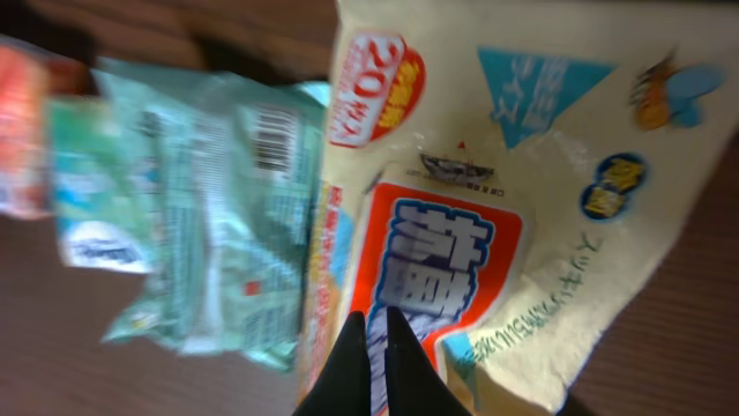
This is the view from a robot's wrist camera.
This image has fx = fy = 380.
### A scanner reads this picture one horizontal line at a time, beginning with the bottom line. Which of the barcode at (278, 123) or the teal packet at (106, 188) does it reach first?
the teal packet

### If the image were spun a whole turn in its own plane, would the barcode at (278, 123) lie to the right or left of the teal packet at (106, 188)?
right

